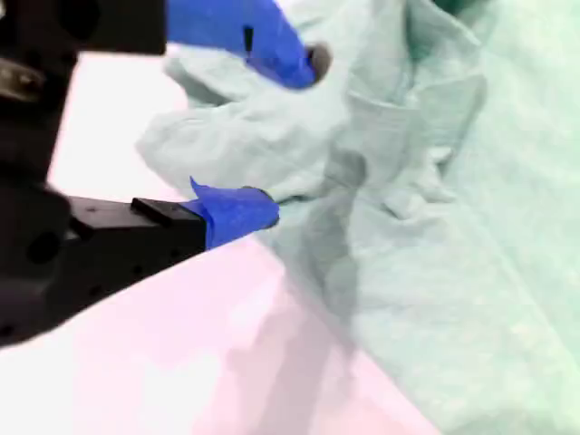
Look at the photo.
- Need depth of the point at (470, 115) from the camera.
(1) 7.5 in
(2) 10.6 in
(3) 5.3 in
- 3
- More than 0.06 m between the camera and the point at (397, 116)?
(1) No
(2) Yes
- 2
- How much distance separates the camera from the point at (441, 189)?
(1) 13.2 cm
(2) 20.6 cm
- 1
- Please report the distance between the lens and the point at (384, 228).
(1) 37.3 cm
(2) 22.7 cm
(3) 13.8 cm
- 3
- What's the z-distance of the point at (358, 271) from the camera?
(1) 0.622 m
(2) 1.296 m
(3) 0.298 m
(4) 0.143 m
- 4
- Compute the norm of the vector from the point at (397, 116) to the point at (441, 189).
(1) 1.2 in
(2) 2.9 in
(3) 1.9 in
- 1
